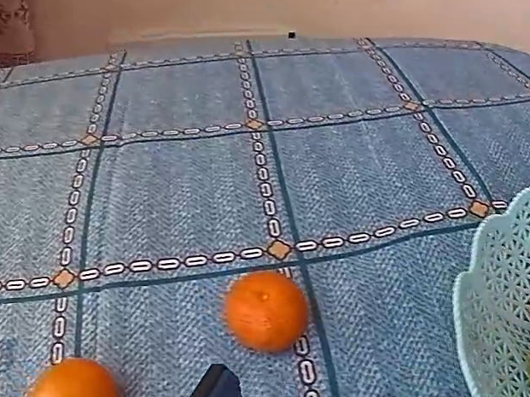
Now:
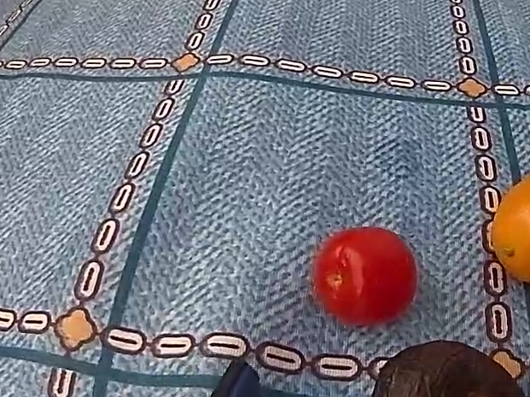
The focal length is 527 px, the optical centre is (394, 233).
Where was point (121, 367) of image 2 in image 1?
out of view
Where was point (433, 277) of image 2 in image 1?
out of view
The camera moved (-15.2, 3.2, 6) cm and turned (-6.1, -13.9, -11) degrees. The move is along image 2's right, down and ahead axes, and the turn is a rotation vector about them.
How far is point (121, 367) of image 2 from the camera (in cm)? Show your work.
Match in image 1: out of view, so can't triangulate
Depth by eye ≈ 12.9 cm
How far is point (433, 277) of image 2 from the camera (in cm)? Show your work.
Match in image 1: out of view, so can't triangulate
Depth by eye ≈ 16.4 cm
